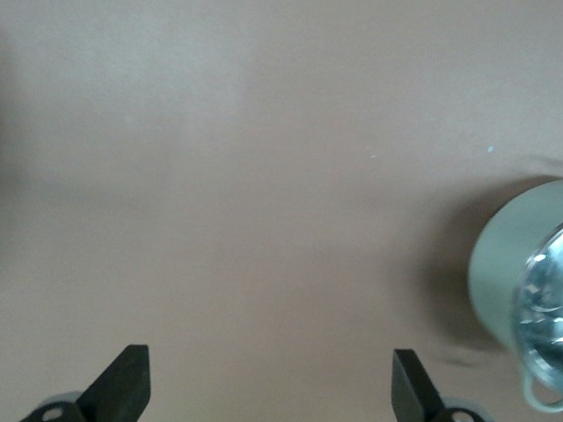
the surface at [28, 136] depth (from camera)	55.7 centimetres
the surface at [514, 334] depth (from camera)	44.5 centimetres
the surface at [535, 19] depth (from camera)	49.8 centimetres
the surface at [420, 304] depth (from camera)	58.3 centimetres
